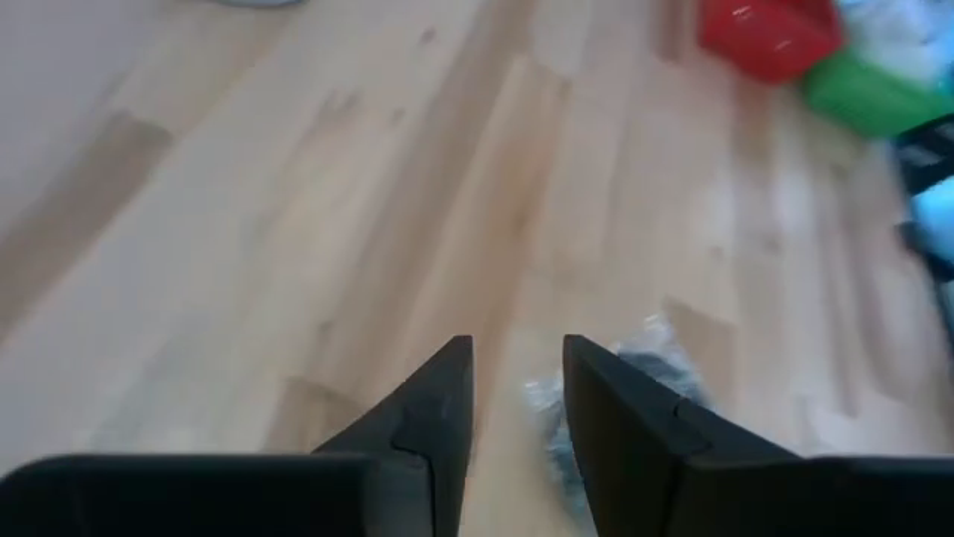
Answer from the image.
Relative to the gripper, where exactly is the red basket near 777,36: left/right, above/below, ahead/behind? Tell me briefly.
0.236 m right, 0.105 m up and 0.345 m forward to get there.

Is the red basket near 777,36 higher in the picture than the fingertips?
Yes.

